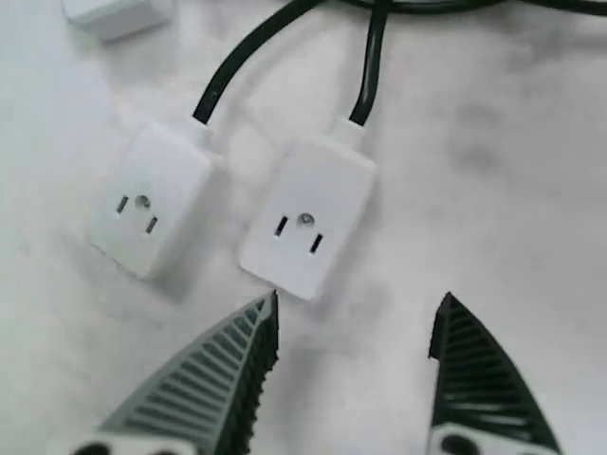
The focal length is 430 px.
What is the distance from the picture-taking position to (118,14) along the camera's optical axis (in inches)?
5.51

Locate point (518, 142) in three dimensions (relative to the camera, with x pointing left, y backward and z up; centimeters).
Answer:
(-6.8, -13.7, 2.7)

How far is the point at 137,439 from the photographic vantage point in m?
0.07

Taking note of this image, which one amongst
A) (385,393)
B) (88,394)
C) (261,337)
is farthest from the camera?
(88,394)

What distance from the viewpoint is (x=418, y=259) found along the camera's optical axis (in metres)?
0.15

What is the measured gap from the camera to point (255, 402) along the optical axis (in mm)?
100

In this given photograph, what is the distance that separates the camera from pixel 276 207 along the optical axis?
0.477 feet

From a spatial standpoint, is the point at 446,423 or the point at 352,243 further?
the point at 352,243

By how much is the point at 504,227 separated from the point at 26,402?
220mm

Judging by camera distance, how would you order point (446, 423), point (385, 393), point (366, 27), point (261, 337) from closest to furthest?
point (446, 423) < point (261, 337) < point (366, 27) < point (385, 393)

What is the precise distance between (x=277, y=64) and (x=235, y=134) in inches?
1.10

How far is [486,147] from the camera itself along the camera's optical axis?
139 millimetres

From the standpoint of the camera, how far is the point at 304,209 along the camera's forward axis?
0.469ft

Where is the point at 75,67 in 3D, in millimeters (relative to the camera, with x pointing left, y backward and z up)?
(86, -162, 61)

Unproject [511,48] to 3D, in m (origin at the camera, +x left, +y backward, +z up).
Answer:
(-0.064, -0.132, 0.055)

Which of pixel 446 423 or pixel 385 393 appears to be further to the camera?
pixel 385 393

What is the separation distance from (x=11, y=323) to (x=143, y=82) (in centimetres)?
12.5

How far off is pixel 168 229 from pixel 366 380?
9.2 centimetres

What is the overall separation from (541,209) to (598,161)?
0.02m

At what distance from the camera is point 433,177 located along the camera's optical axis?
0.472ft

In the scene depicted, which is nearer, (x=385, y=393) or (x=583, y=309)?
(x=583, y=309)

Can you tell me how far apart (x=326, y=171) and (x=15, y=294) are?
5.91 inches

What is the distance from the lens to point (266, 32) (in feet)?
0.46
